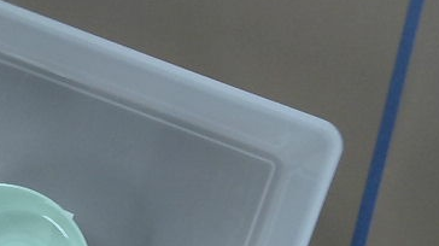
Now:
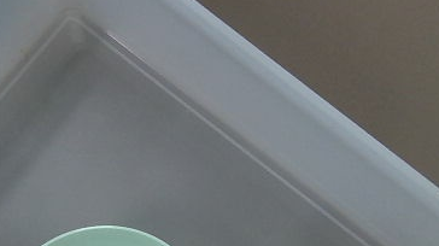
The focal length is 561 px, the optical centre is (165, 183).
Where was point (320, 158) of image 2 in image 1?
[134, 78]
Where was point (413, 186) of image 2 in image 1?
[183, 79]
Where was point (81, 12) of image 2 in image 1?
out of view
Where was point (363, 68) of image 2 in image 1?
out of view
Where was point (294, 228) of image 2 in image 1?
[147, 143]
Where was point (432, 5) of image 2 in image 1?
out of view
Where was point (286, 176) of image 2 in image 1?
[127, 102]
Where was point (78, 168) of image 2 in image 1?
out of view
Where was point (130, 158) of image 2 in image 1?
out of view
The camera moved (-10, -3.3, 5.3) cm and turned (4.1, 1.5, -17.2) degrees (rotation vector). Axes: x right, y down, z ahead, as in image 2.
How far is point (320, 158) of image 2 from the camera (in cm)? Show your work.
Same point in image 1: (134, 78)
Lens distortion: small
With the camera's turn undone = (134, 78) rotated by (-4.1, -1.5, 17.2) degrees = (146, 112)
Parallax in x = 146 - 320 = -174 px
Pixels from centre = 146 - 165 = -19 px
Depth = (focal length * move right - pixels from centre * move ahead) / parallax = (561 * (-10) - (-19) * 5.3) / (-174) = (-5610 - (-100.7)) / (-174) = -5509.3 / (-174) = 31.7 cm
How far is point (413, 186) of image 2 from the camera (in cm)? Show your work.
Same point in image 1: (183, 79)
Lens distortion: small
With the camera's turn undone = (183, 79) rotated by (-4.1, -1.5, 17.2) degrees = (192, 127)
Parallax in x = 192 - 413 = -221 px
Pixels from centre = 192 - 165 = 27 px
Depth = (focal length * move right - pixels from centre * move ahead) / parallax = (561 * (-10) - 27 * 5.3) / (-221) = (-5610 - 143.1) / (-221) = -5753.1 / (-221) = 26.0 cm
